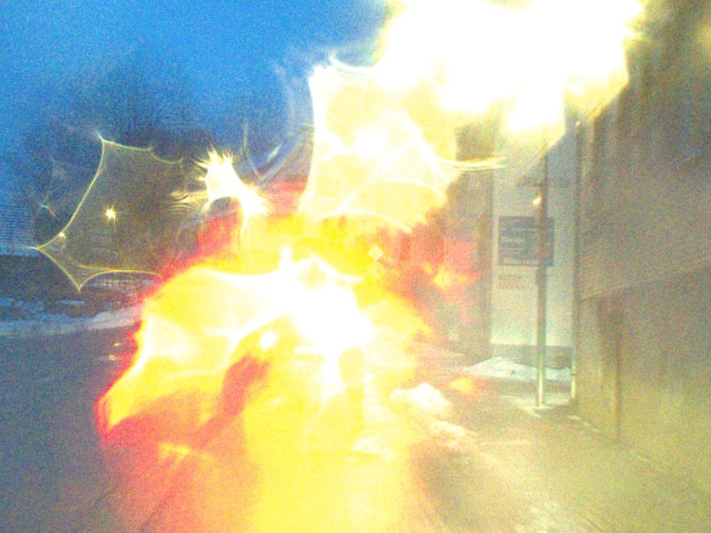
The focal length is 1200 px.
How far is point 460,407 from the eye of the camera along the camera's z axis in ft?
55.9

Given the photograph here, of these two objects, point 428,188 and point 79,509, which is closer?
point 79,509

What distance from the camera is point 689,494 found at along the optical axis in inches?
378

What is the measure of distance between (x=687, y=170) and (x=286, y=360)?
313 inches

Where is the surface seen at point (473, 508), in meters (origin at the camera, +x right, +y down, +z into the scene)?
(0.96, 1.88, 9.72)

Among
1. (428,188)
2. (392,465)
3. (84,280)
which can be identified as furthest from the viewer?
(84,280)

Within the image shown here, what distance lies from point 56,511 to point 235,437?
17.3 feet

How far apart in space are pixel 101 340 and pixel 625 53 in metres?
26.1

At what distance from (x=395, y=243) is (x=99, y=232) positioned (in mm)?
21998

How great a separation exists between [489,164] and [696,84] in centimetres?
1623

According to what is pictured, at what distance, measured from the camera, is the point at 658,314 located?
1164cm

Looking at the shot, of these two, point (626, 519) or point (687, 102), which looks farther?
point (687, 102)

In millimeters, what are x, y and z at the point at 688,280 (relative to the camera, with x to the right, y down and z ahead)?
(2918, 122, 10536)

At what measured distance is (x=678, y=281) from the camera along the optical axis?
10.9 m

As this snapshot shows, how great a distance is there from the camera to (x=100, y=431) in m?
14.6

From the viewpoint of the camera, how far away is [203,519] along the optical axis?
8943 millimetres

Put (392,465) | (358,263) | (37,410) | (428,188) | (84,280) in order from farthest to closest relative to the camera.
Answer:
(84,280) > (358,263) > (428,188) > (37,410) > (392,465)

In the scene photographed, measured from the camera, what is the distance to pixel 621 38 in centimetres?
1417

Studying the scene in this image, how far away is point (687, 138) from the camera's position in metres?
11.0

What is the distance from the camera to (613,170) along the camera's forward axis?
46.0ft

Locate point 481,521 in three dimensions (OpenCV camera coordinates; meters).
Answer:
(0.95, 1.82, 8.92)

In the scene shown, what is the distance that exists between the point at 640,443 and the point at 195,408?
7.51 m

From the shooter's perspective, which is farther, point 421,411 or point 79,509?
point 421,411
